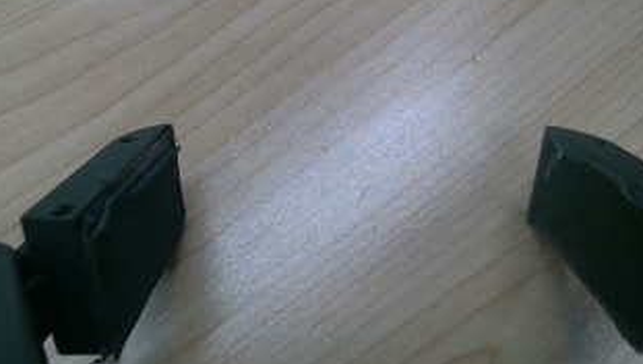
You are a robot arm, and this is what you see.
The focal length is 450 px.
1. Give the range difference of the spot at column 449, row 98 relative to the spot at column 441, row 321.
(A) 0.020 meters
(B) 0.032 meters
(A) 0.020 meters
2. i need the depth for the spot at column 610, row 162
(A) 0.102 meters
(B) 0.046 meters
(C) 0.069 meters
(C) 0.069 meters
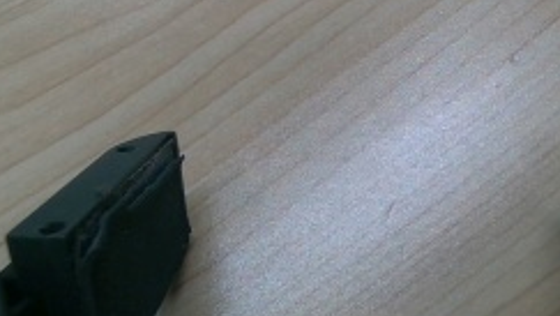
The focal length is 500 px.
3. Give the range difference of the spot at column 224, row 24 relative to the spot at column 240, row 312.
(A) 0.031 meters
(B) 0.015 meters
(A) 0.031 meters
4. i need the depth for the spot at column 535, row 192
(A) 0.101 meters
(B) 0.051 meters
(C) 0.026 meters
(D) 0.013 meters
(A) 0.101 meters
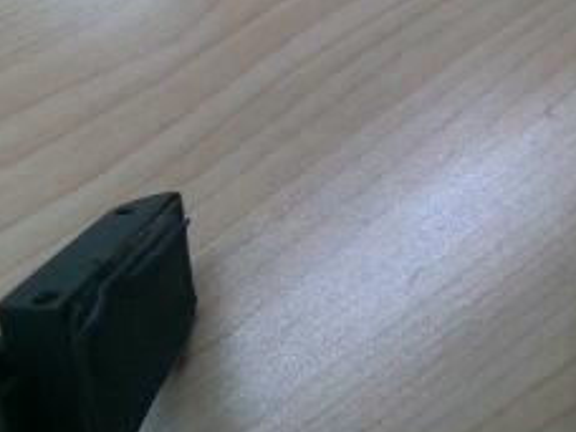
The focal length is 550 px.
5. i need the depth for the spot at column 294, row 342
(A) 0.168 meters
(B) 0.060 meters
(C) 0.100 meters
(C) 0.100 meters
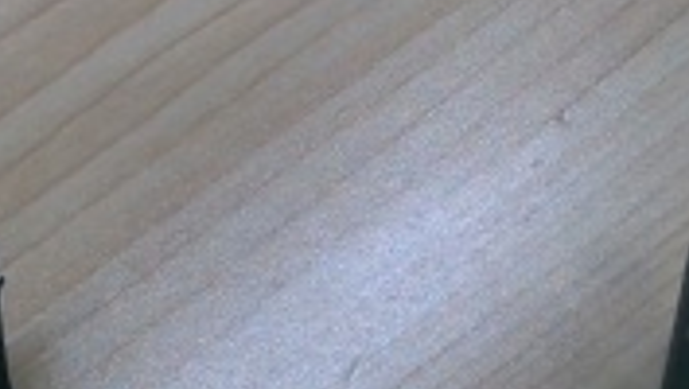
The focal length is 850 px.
6. i need the depth for the spot at column 352, row 250
(A) 0.061 meters
(B) 0.113 meters
(C) 0.033 meters
(B) 0.113 meters
